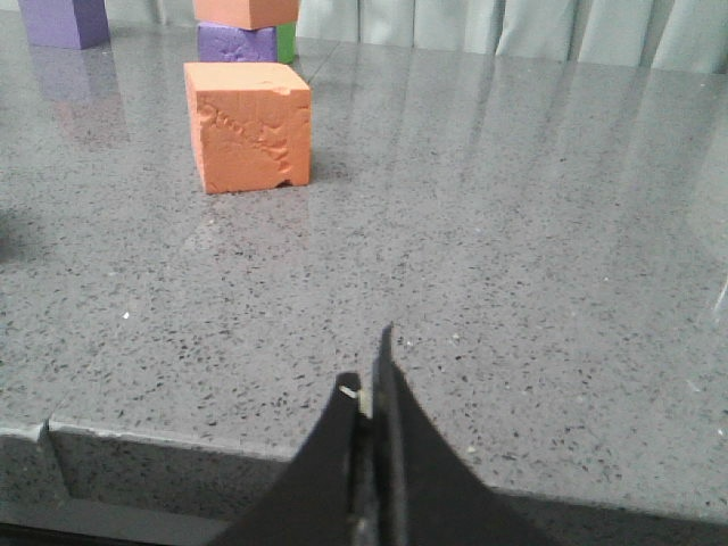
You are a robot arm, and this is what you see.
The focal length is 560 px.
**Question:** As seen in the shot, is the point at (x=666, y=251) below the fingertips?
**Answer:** no

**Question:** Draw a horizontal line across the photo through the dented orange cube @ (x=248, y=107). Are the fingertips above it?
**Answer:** no

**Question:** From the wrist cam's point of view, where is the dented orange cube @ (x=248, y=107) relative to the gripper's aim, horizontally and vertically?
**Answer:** 66 mm left / 41 mm up

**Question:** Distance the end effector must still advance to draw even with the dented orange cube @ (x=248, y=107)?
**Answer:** approx. 219 mm

